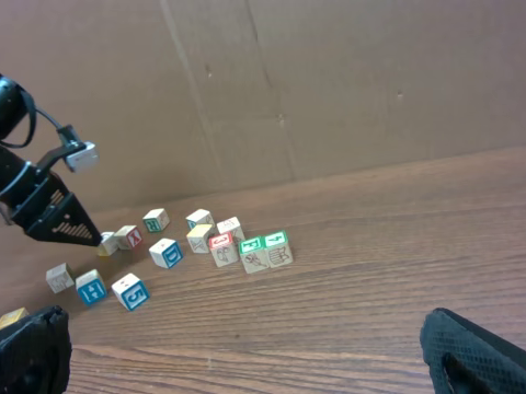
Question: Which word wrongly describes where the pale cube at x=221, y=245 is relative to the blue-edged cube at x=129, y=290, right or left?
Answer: Left

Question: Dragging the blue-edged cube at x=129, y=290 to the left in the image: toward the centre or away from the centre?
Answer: Away from the centre

